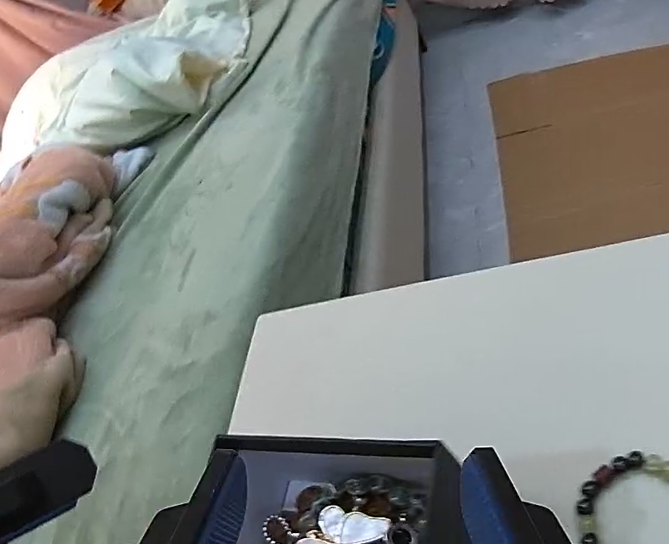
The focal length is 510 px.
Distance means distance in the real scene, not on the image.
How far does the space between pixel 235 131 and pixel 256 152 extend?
3.44 inches

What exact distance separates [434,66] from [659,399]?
4.430 ft

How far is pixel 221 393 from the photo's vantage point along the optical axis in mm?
319

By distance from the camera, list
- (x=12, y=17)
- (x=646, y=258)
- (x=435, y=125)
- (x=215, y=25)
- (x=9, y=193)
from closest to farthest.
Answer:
(x=646, y=258) < (x=9, y=193) < (x=215, y=25) < (x=435, y=125) < (x=12, y=17)

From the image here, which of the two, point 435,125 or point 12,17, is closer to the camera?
point 435,125

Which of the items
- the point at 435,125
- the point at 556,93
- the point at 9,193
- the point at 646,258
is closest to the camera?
the point at 646,258

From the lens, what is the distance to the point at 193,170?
0.57m

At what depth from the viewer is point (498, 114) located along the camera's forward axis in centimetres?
107.7

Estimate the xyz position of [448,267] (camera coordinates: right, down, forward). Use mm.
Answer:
(196, -10, 874)

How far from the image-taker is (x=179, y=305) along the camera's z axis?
0.40 m

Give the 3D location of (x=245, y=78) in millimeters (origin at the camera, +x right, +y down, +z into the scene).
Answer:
(-126, -278, 689)

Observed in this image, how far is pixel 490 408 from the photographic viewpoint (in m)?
0.21

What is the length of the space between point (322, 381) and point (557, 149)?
32.76 inches

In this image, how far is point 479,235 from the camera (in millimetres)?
882

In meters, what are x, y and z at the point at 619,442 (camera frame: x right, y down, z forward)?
(0.115, 0.066, 0.174)

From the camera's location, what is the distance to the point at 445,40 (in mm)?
1428

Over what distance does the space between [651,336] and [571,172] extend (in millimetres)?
759

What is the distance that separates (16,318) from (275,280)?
0.933ft

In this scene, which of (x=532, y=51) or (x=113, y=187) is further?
(x=532, y=51)

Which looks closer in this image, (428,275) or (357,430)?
(357,430)

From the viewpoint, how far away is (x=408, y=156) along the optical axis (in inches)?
32.97

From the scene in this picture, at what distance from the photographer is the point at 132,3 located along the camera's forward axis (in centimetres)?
148.9

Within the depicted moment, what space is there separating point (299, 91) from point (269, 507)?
477 millimetres
